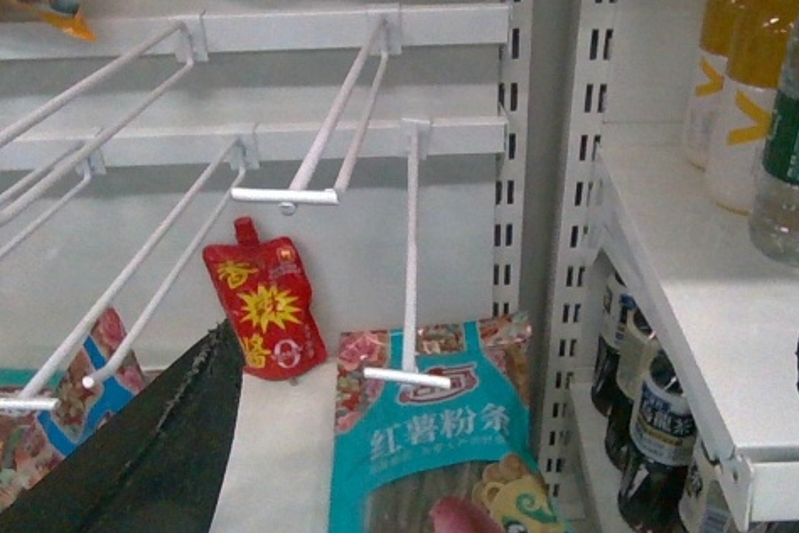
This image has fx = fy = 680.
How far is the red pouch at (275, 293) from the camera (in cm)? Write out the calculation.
True size ≈ 8.8 cm
Edges: (227, 312), (309, 281)
Size in the image = √((309 - 227)² + (312 - 281)²) = 88 px
Depth = focal length × true size / size in the image = 680 × 8.8 / 88 = 68.0 cm
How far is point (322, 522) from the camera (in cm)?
56.1
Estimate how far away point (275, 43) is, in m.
0.53
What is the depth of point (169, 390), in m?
0.08
